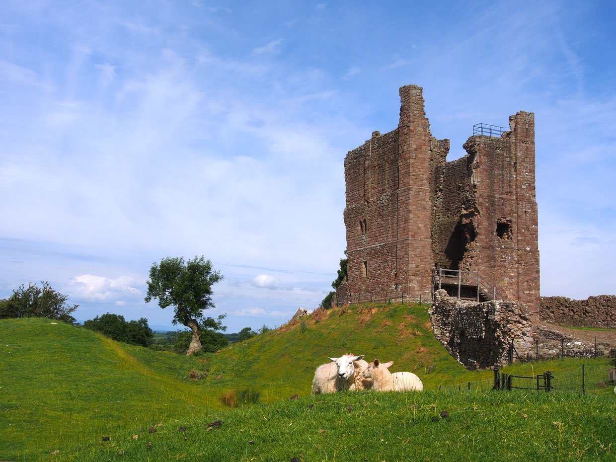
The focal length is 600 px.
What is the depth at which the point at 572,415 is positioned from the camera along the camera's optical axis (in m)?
9.84

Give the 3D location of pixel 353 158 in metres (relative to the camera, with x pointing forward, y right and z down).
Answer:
(46.06, 3.49, -5.54)

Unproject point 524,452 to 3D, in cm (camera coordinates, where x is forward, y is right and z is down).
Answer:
(872, 315, 321)

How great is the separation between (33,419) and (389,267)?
26.9 m

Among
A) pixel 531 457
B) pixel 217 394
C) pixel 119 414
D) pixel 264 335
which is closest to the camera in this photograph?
pixel 531 457

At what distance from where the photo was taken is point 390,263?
40.5m

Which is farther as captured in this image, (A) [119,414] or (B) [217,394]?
(B) [217,394]

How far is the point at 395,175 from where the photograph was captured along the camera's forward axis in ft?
135

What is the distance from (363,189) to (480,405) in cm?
3441

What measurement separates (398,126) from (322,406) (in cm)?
3125

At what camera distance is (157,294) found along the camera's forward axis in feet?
173

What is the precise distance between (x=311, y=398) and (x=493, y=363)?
51.5 ft

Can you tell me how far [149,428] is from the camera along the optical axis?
1274 centimetres

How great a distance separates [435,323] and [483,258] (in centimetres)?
721

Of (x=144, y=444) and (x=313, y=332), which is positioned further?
(x=313, y=332)

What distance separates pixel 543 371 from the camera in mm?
21297

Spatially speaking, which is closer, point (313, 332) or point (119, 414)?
point (119, 414)

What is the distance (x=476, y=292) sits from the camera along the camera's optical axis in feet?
126

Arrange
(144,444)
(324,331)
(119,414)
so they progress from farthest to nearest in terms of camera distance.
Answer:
(324,331), (119,414), (144,444)

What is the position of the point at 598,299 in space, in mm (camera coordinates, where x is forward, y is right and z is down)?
(38594, 18689, 4421)

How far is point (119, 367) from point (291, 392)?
8118 millimetres

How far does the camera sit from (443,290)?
34.1 metres

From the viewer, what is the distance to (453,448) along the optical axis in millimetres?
9031
